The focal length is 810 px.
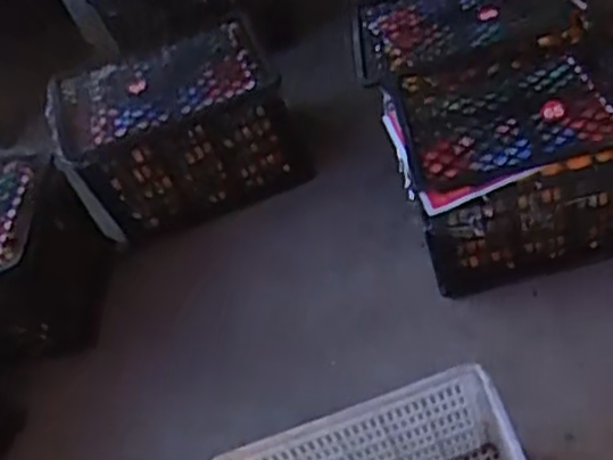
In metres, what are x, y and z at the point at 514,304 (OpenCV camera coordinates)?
(0.472, 0.169, 1.798)

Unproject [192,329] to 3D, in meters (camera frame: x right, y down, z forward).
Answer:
(-0.277, 0.262, 2.255)

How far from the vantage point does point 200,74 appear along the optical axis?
240.9 centimetres

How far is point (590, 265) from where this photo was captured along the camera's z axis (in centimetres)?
179.8

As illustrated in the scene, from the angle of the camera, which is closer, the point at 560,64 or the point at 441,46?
the point at 560,64

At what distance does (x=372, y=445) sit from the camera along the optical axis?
147.0cm

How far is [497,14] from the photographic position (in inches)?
80.93

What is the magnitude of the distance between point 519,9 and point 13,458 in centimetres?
158.1

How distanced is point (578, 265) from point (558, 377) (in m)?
0.280

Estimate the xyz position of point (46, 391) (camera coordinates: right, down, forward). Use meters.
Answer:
(-0.587, 0.385, 2.123)

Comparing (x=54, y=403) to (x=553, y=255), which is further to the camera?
(x=54, y=403)

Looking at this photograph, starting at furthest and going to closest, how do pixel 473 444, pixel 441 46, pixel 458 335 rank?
pixel 441 46, pixel 458 335, pixel 473 444

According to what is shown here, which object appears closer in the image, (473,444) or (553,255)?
(473,444)

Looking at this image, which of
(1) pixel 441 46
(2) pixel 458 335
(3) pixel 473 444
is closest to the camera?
(3) pixel 473 444

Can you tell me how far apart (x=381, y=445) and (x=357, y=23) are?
1.224 meters

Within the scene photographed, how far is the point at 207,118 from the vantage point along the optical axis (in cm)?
225.9

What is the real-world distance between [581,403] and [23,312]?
4.365 ft

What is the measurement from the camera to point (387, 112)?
1877 millimetres

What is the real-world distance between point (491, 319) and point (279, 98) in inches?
36.30

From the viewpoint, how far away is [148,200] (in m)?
2.378

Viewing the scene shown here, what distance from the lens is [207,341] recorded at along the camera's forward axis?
7.373 ft

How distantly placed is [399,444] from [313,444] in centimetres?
17.0

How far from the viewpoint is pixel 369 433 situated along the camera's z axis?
1.436 meters
